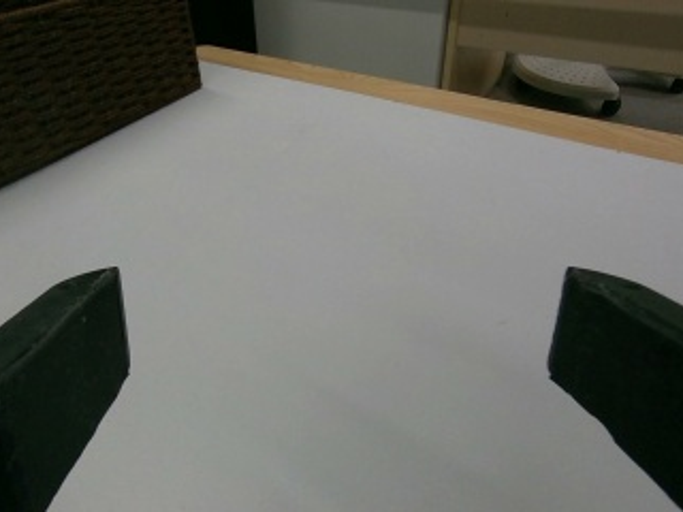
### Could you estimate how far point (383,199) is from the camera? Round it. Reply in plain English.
Seen from the camera, point (383,199) lies at a depth of 14 in.

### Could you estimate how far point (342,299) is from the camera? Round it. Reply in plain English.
Seen from the camera, point (342,299) lies at a depth of 11 in.

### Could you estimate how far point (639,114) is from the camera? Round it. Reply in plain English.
Seen from the camera, point (639,114) lies at a depth of 65 in.

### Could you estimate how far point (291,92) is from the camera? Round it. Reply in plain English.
Seen from the camera, point (291,92) lies at a depth of 20 in.

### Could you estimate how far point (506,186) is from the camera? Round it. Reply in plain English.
Seen from the camera, point (506,186) lies at a depth of 14 in.

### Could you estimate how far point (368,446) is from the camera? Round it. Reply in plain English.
Seen from the camera, point (368,446) lies at a depth of 8 in.

